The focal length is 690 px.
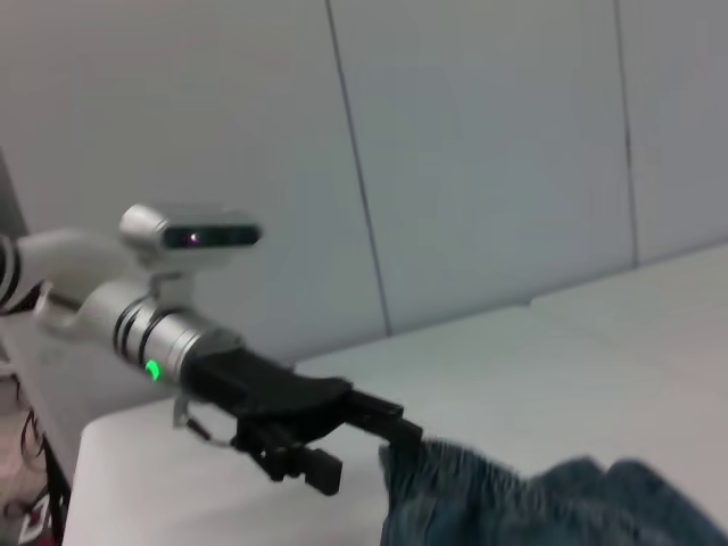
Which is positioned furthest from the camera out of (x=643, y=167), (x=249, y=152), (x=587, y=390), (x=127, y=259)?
(x=643, y=167)

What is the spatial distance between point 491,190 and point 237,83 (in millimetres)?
361

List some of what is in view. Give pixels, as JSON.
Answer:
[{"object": "shorts", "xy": [546, 501]}]

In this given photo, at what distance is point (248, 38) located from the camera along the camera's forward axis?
801mm

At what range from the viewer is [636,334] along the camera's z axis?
79.7cm

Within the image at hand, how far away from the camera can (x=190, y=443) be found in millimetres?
727

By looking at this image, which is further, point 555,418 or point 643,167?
point 643,167

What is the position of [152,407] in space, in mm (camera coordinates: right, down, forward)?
(-264, 161, 841)

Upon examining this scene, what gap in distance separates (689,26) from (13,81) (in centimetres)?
85.5

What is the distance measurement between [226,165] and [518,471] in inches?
19.34

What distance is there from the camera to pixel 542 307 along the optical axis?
3.093 ft

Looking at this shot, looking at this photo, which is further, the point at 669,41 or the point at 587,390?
the point at 669,41

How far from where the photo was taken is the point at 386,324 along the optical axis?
943mm

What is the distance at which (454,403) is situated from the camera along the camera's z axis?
0.711m

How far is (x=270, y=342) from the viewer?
905 millimetres

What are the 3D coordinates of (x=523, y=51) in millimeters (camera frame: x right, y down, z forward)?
(198, -289, 897)

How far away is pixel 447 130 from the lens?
89.6cm

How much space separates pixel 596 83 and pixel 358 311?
0.444 m
